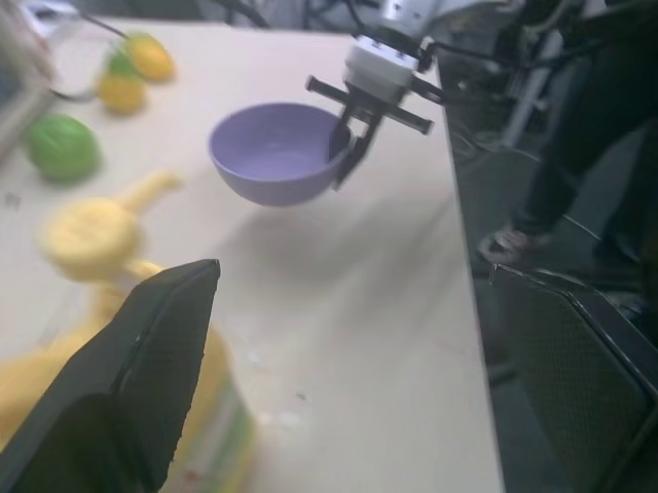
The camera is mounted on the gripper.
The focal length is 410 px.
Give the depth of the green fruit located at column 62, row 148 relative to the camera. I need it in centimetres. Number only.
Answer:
43.5
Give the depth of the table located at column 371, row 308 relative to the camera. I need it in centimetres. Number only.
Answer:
35.9
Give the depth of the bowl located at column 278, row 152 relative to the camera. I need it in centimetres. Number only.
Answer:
40.8
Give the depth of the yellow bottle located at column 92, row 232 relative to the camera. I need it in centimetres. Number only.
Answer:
15.2
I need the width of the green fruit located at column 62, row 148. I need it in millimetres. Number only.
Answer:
70
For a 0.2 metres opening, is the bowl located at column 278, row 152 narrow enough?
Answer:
Yes.
